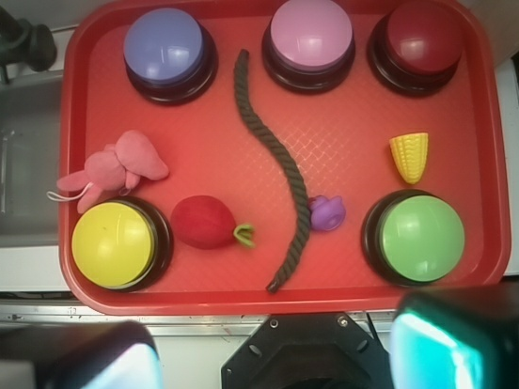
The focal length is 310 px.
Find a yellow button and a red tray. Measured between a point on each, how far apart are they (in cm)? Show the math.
Yellow button: pixel (113, 241), depth ≈ 24.6 cm
Red tray: pixel (335, 132), depth ≈ 28.6 cm
Gap in the image plane ≈ 21.1 cm
Depth gap = 28.6 - 24.6 = 4.0 cm
Total distance = sqrt(gap in the image plane^2 + depth gap^2) = sqrt(21.1^2 + 4.0^2) = 21.5 cm
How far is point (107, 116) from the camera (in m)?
0.285
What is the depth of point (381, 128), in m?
0.287
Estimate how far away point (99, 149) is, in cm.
28.4
